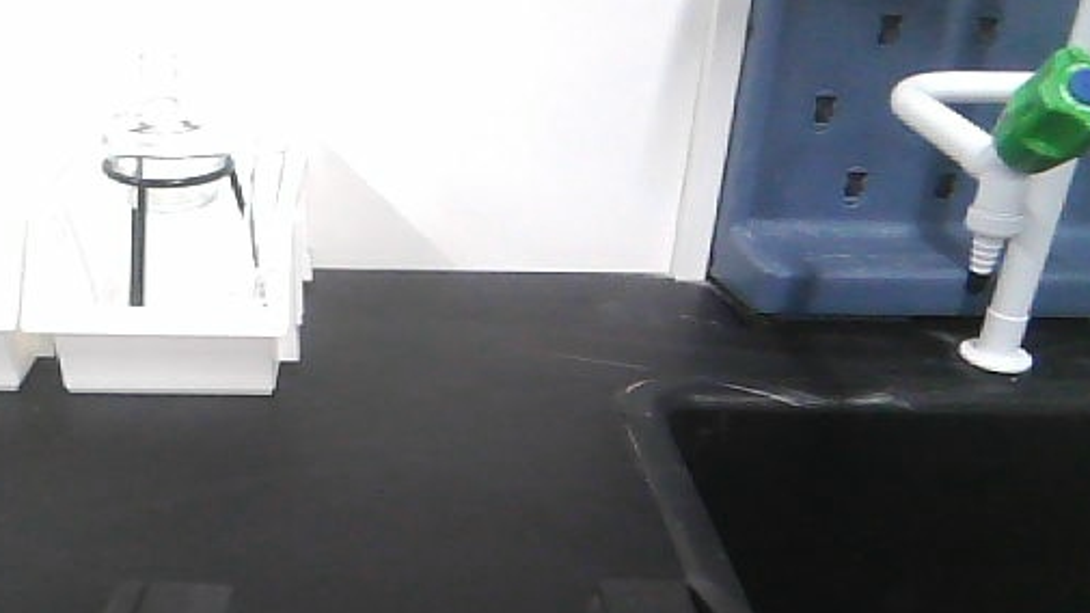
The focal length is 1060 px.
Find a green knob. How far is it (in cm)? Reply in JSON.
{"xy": [1054, 119], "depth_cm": 45.4}
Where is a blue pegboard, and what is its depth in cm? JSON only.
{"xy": [838, 221], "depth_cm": 80.8}
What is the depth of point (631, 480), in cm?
59.6
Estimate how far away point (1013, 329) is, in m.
0.709
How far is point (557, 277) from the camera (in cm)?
84.4
